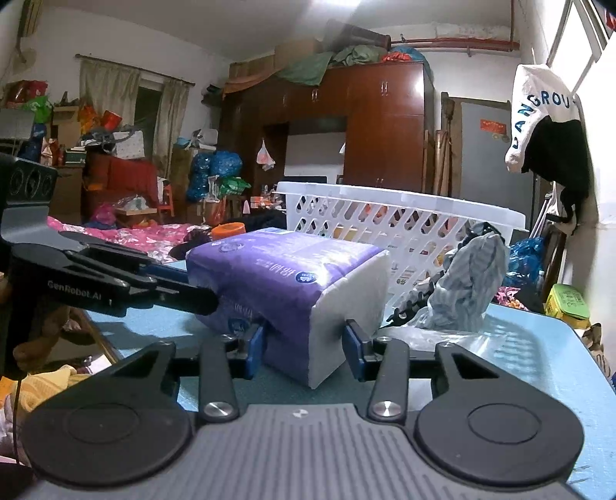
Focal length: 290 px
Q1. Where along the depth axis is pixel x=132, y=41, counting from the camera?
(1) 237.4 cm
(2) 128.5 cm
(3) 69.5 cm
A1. 1

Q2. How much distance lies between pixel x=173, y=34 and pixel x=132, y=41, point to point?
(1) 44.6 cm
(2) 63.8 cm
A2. 2

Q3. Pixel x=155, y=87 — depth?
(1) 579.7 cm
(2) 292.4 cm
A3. 2

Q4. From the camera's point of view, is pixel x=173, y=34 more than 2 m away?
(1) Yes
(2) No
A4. 1

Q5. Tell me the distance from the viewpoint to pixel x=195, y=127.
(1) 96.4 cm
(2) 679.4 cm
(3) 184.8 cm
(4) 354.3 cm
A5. 4

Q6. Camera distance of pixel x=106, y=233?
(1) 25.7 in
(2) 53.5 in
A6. 2

